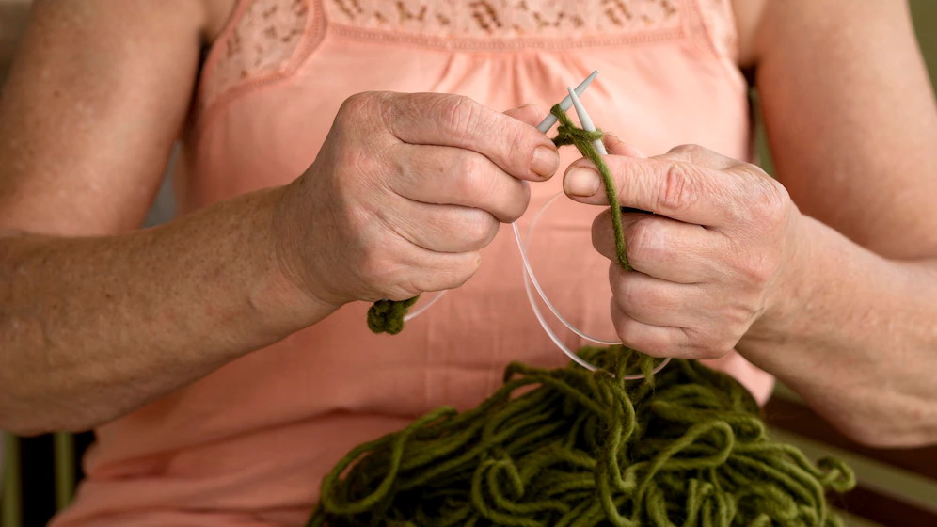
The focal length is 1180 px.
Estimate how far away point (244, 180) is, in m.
0.695
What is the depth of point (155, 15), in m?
0.697
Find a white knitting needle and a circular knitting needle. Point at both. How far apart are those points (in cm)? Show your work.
White knitting needle: at (586, 120), depth ≈ 52.3 cm
Circular knitting needle: at (565, 103), depth ≈ 53.5 cm
Difference in the image plane ≈ 1.2 cm
Depth difference = 53.5 - 52.3 = 1.2 cm
Distance = sqrt(difference in the image plane^2 + depth difference^2) = sqrt(1.2^2 + 1.2^2) = 1.7 cm
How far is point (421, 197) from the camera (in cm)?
51.9
